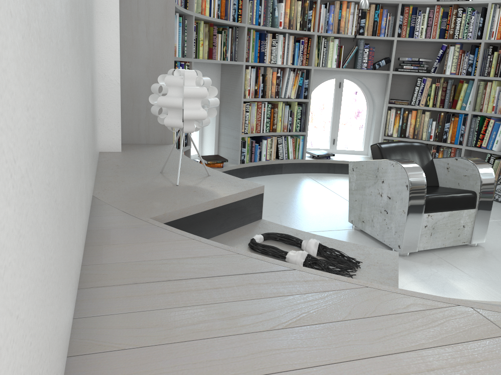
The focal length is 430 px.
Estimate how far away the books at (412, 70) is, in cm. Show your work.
Opposite edges: (395, 69), (430, 71)
Physical size ~ 42.2 cm
Size in pixels = sqrt((430 - 395)**2 + (71 - 69)**2) = 35 px
Depth = focal length * physical size / size in pixels = 430 * 42.2 / 35 = 518.5 cm
